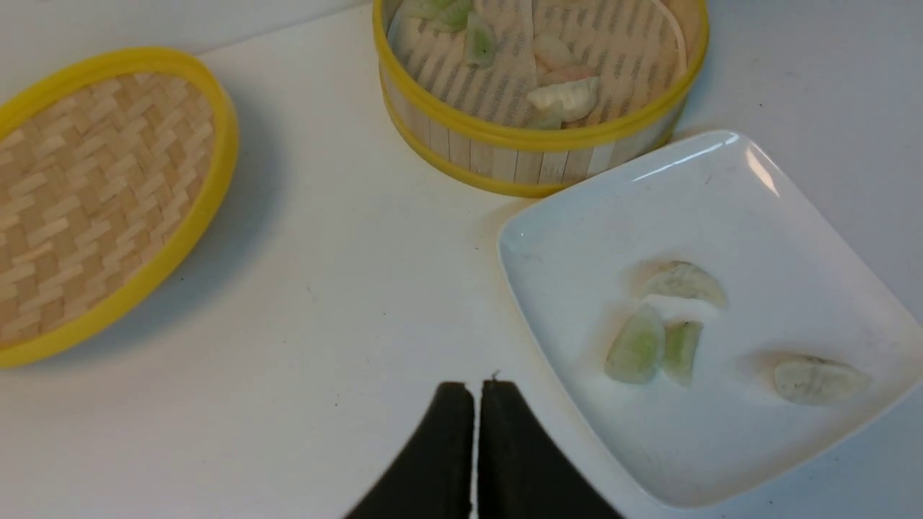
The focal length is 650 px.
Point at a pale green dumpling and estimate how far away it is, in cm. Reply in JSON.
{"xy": [636, 352], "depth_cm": 42.9}
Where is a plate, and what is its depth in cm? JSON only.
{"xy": [700, 204], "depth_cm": 50.2}
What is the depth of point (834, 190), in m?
0.52
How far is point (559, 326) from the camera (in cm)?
45.2
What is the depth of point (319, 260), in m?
0.47
